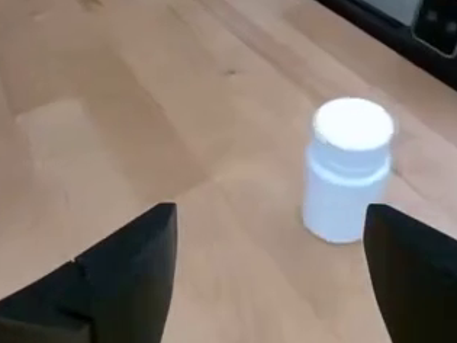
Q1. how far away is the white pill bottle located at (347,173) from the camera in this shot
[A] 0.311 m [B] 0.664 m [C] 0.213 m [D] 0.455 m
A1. C

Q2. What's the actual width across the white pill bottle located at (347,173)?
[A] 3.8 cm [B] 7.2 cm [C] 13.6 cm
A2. A

